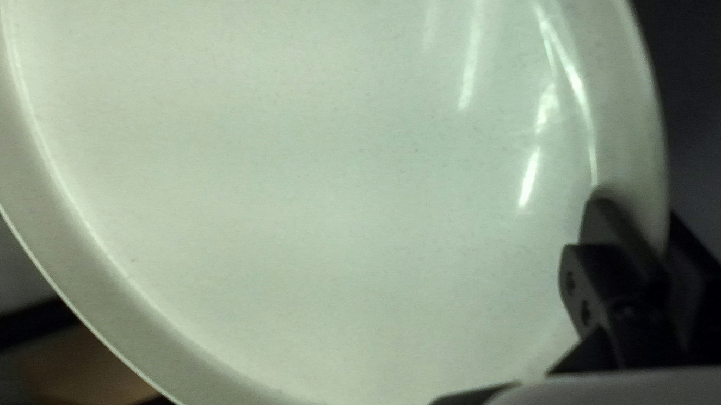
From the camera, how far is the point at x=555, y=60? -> around 15.6 centimetres
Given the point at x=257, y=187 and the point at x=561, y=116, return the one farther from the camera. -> the point at x=257, y=187
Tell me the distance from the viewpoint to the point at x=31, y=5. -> around 22.7 centimetres
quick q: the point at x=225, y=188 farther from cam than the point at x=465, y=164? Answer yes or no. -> yes
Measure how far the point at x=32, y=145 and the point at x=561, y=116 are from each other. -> around 21.4 centimetres
